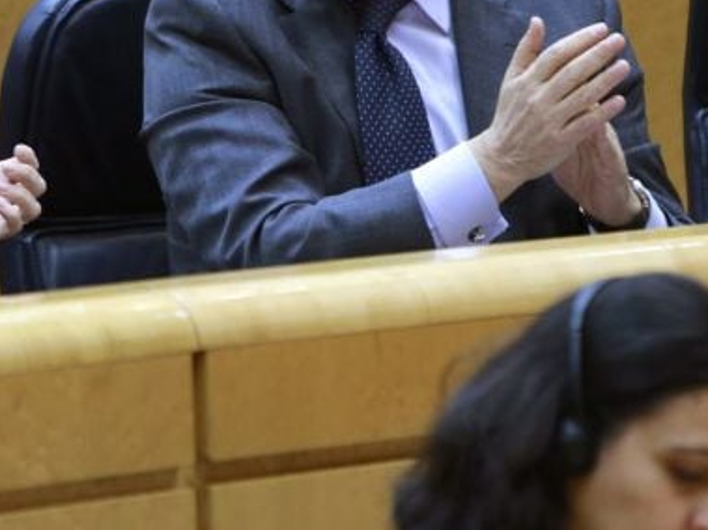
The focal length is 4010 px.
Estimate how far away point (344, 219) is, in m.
3.714
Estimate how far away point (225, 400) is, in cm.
317.8
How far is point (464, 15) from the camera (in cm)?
391.8
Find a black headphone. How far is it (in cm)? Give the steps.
Location: (576, 415)
Endpoints: (574, 474), (583, 286)
Apparent span = √((583 - 574)² + (474 - 286)²) = 188 px
True span ≈ 12.9 cm
Distance from the camera = focal length × true span / apparent span = 4010 × 12.9 / 188 = 275.2 cm
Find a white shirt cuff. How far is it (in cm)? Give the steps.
Location: (458, 200)
Endpoints: (438, 157), (481, 243)
Apparent span = √((481 - 438)² + (243 - 157)²) = 96 px
True span ≈ 8.9 cm
Distance from the camera = focal length × true span / apparent span = 4010 × 8.9 / 96 = 371.8 cm
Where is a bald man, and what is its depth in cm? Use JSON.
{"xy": [404, 79], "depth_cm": 386.0}
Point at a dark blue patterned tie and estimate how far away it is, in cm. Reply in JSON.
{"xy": [387, 92], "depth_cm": 386.1}
